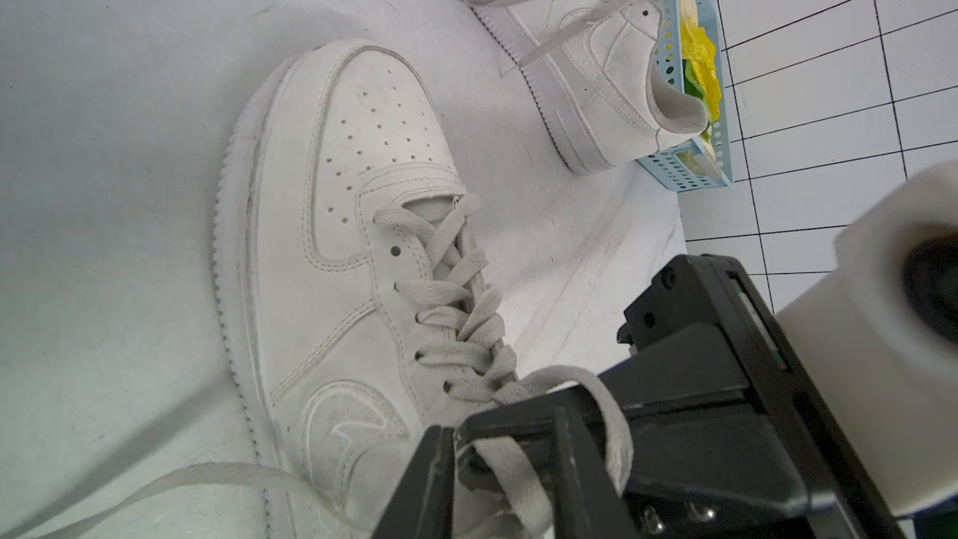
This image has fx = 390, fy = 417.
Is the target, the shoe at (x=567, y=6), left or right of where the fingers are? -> right
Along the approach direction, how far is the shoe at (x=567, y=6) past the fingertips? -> about 0.250 metres
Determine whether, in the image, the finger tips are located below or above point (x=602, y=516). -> above
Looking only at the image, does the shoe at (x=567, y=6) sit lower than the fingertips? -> no
